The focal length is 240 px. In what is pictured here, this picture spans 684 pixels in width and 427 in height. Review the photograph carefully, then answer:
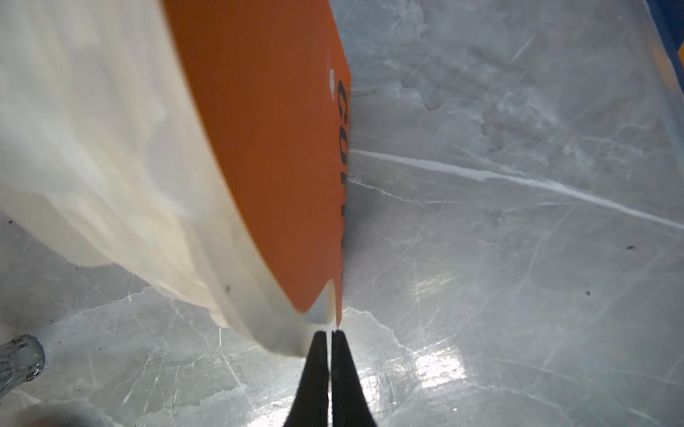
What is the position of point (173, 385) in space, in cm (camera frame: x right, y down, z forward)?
(-11.1, 11.7, 16.6)

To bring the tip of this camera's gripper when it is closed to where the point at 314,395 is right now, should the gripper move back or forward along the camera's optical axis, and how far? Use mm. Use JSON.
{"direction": "back", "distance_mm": 31}

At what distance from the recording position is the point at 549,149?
13.2cm

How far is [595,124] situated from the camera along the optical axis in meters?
0.129

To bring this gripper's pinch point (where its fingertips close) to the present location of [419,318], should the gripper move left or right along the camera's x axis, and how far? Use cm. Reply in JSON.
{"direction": "right", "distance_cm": 5.2}

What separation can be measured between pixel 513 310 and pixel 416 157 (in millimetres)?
98

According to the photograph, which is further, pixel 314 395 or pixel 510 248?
pixel 510 248

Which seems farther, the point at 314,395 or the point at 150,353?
the point at 150,353

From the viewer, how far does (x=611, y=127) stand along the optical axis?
0.419 ft

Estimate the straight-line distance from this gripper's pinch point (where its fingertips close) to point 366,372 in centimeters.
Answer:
7.4

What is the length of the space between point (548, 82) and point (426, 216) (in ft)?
0.307

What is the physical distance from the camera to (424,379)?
14.4 centimetres

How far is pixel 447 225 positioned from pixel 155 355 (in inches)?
8.32

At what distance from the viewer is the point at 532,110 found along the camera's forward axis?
0.132 metres

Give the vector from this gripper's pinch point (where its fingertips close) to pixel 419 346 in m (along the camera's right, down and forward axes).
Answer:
(0.052, 0.029, 0.050)

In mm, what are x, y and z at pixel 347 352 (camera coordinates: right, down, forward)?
(5, 46, 81)

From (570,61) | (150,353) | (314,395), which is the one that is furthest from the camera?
(150,353)

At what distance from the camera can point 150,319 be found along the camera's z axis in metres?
0.166

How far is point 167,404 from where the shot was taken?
0.167 metres

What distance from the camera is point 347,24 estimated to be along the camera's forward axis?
142 mm

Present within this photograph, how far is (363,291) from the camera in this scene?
147 millimetres

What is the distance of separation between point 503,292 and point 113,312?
0.257 m

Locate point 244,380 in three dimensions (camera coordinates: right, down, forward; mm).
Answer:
(-59, 108, 159)

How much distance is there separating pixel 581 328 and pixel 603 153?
3.56 inches

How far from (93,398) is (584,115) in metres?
0.360

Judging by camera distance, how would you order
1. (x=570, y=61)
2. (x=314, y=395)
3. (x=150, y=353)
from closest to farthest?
(x=314, y=395) < (x=570, y=61) < (x=150, y=353)
